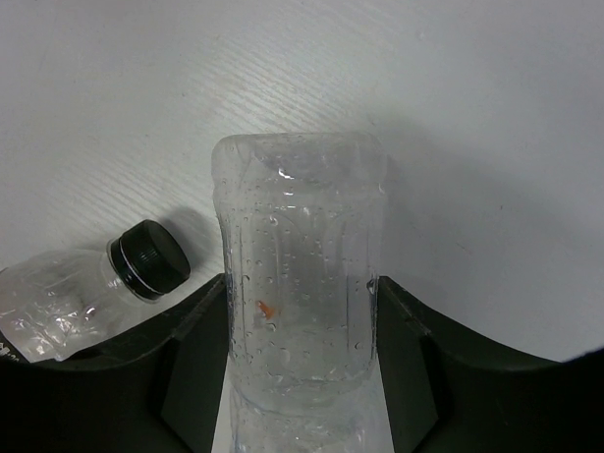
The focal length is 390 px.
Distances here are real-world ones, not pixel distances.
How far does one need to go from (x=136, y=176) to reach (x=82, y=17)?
0.07 m

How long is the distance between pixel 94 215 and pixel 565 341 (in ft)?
0.75

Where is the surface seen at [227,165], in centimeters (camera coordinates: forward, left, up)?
(14.2, 2.7, 2.2)

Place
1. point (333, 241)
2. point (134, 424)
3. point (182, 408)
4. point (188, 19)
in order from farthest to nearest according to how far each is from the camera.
point (188, 19), point (333, 241), point (182, 408), point (134, 424)

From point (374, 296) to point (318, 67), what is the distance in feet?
0.32

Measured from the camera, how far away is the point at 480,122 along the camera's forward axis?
0.16 meters

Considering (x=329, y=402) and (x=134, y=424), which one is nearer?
(x=134, y=424)

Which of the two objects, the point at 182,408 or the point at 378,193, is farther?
the point at 378,193

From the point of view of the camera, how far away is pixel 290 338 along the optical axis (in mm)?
141

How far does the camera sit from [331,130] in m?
0.17

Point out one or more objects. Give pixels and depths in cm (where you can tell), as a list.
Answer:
- plain clear bottle (298, 240)
- black-capped bottle (146, 256): 15.4 cm

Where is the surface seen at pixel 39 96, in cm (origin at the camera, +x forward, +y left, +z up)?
(17.1, 11.7, 5.8)

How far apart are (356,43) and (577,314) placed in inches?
6.17

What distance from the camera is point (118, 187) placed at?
0.580ft

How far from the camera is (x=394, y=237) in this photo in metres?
0.17

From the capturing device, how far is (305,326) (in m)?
0.14

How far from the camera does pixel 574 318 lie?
6.93 inches

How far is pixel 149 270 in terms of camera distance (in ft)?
0.51
